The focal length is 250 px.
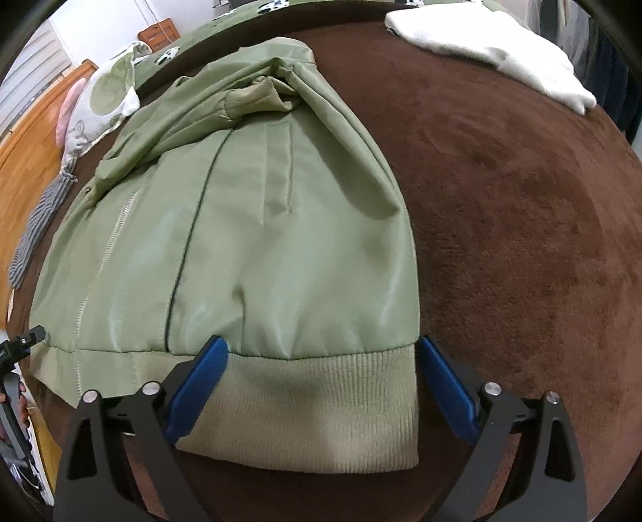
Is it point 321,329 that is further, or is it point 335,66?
point 335,66

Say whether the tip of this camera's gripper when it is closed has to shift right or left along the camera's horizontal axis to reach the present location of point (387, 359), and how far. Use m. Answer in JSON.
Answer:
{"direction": "right", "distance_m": 0.029}

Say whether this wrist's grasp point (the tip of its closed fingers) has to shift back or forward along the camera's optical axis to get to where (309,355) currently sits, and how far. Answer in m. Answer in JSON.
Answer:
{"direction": "back", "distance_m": 0.023}

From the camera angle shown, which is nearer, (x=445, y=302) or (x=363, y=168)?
(x=445, y=302)

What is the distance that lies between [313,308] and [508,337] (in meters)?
0.11

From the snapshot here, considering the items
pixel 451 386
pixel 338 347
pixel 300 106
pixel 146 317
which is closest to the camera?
pixel 451 386

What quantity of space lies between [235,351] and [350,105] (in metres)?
0.25

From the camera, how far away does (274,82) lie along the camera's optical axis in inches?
7.81

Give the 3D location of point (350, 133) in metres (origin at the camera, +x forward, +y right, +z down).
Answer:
(0.156, 0.022, -0.096)

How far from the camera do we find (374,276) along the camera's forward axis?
0.378 ft

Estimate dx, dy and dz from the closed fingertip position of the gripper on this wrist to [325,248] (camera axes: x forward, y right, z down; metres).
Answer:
(0.003, 0.002, -0.048)

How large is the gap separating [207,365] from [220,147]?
204 mm

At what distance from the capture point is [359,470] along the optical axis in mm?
84

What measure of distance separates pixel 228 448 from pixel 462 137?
0.905ft

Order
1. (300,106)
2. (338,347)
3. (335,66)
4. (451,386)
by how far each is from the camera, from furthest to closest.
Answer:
(335,66) > (300,106) > (338,347) > (451,386)

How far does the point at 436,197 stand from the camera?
14.5 cm

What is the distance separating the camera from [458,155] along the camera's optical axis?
159mm

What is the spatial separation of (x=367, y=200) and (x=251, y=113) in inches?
7.64

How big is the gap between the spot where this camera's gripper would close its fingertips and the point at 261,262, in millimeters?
52

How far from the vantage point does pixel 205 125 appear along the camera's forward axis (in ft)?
0.74

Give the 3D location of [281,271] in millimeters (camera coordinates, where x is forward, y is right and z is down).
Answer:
(126, -19, 1)

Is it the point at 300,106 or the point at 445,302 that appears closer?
the point at 445,302

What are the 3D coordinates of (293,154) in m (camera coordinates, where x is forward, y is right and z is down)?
(0.177, -0.020, -0.089)

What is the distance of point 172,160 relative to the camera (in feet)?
0.69

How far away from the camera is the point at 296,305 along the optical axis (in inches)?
4.61

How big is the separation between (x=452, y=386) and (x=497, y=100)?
12.81 inches

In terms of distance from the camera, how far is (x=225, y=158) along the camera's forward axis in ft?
0.64
